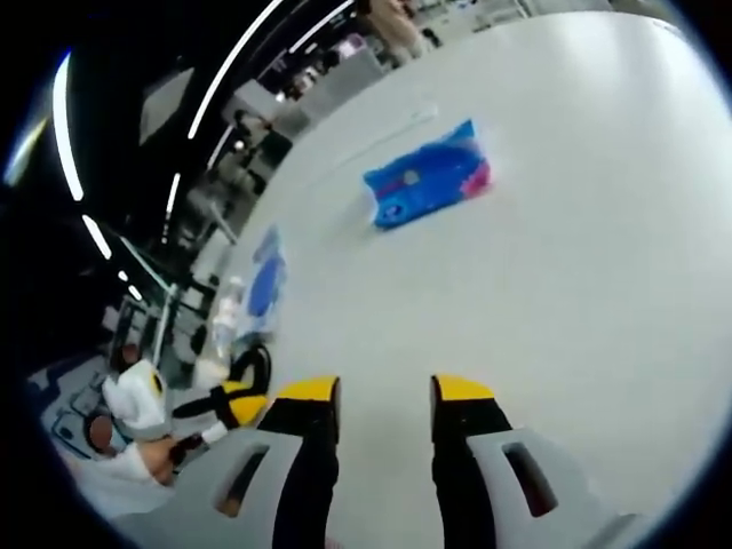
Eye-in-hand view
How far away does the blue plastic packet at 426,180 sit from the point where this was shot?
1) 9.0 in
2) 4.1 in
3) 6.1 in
1
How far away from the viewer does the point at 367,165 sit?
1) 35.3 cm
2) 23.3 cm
1
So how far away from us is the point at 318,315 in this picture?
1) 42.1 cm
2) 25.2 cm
2
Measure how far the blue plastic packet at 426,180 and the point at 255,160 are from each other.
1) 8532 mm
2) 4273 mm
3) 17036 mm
2
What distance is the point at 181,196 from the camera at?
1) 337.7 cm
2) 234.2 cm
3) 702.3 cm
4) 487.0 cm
1
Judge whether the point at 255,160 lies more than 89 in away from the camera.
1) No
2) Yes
2
